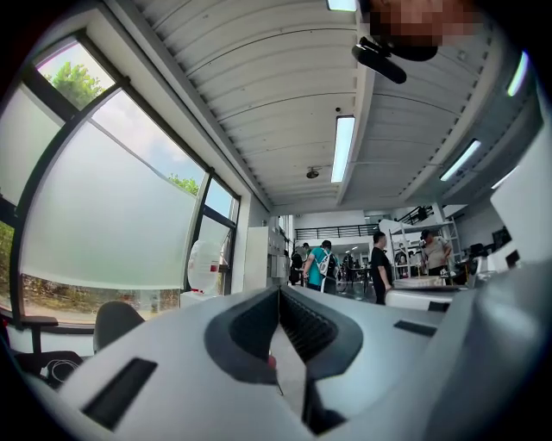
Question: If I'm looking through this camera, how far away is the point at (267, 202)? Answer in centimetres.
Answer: Seen from the camera, the point at (267, 202) lies at a depth of 337.6 centimetres.

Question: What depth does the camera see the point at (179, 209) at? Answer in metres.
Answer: The distance from the camera to the point at (179, 209) is 1.413 metres.

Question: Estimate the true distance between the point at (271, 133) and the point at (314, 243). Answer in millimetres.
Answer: The point at (271, 133) and the point at (314, 243) sit about 3342 millimetres from each other.

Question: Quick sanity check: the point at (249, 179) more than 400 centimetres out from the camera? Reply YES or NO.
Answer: NO

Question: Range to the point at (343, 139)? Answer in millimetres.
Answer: Measured from the camera, the point at (343, 139) is 1277 millimetres away.

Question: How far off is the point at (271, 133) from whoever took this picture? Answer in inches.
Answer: Seen from the camera, the point at (271, 133) lies at a depth of 65.3 inches.

